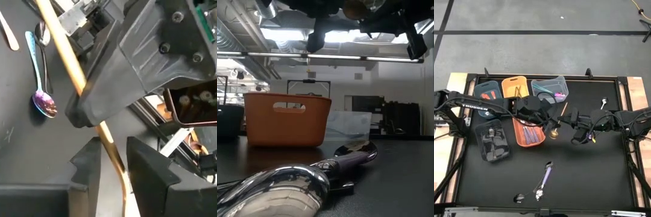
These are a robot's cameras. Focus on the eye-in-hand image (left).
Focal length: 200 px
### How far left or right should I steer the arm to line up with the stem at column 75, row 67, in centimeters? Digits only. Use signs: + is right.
-2.0

